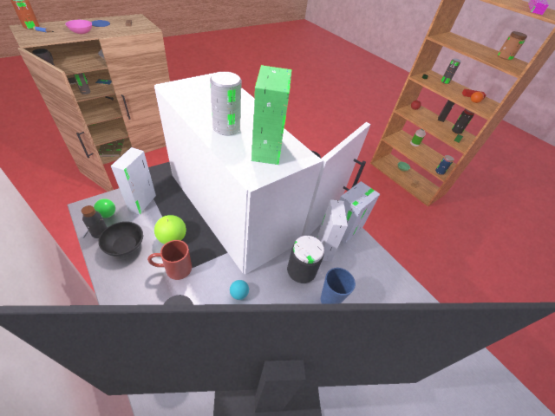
camera to the ball at (105, 207) distance pls 0.855 m
From the camera's point of view, which is nearer: the box at (270, 113) or the point at (337, 287)? the box at (270, 113)
When you look at this picture and think about how far things are from the camera, which would you say is nearer, the jar at (305, 259) or the point at (516, 198)? the jar at (305, 259)
If I'm looking through this camera, how far away is the point at (494, 396)? 0.682 m
